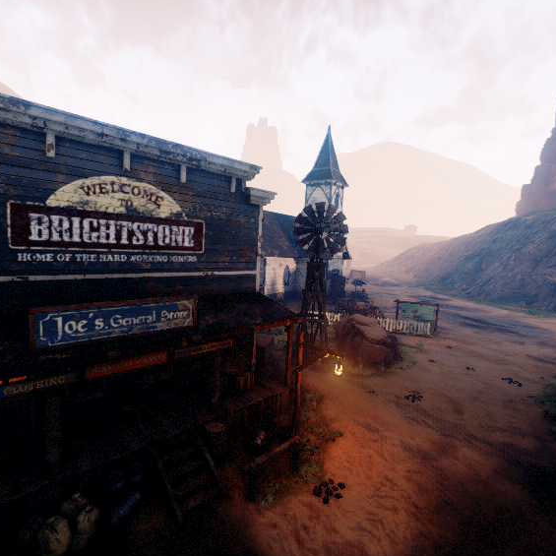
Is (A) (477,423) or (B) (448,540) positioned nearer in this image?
(B) (448,540)

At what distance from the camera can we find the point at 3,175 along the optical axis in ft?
22.7

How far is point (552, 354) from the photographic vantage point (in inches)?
815

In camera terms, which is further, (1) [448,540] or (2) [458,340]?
(2) [458,340]

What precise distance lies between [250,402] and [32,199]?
321 inches

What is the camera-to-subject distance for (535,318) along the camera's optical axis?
33234 millimetres

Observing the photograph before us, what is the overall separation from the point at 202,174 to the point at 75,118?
3676 mm

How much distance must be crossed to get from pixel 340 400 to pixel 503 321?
86.6ft

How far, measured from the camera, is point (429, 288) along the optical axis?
55.7m

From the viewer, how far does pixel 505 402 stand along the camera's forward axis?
13.5 meters

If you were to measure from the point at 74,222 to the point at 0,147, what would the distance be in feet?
6.68

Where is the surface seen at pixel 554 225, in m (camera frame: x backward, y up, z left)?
(-49.05, 8.09, -42.83)

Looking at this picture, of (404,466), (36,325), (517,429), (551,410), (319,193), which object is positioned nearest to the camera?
(36,325)

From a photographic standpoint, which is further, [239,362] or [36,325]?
[239,362]

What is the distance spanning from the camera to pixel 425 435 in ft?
35.3

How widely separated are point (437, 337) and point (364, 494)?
18321 mm

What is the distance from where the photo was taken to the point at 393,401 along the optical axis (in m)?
13.1

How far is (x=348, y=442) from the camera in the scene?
1011 centimetres

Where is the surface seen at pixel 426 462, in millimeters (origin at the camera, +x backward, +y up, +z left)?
(-9384, -5472, -4414)

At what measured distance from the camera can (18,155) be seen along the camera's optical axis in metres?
7.04

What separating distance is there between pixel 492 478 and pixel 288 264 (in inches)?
1110

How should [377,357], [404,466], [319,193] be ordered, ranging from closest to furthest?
[404,466] < [377,357] < [319,193]

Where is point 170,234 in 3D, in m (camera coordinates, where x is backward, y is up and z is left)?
(-9.75, 1.34, 3.33)
